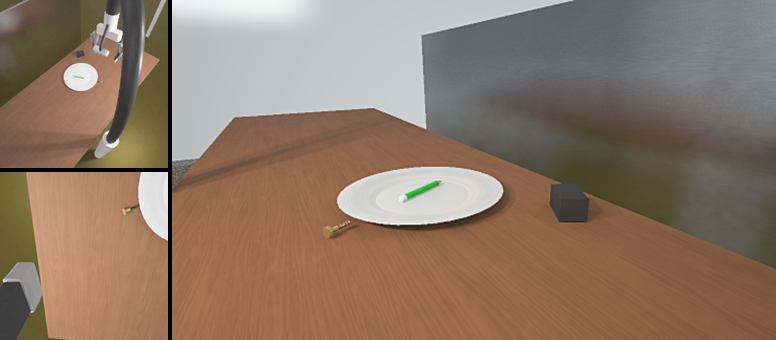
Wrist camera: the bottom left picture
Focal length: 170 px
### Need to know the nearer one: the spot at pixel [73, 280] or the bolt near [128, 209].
The bolt near [128, 209]

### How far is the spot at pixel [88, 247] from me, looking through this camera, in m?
0.441 m

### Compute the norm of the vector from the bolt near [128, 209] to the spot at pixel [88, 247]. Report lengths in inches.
5.4 in

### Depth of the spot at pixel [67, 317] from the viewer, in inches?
22.7 in

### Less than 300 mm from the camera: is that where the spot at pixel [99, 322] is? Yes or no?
No

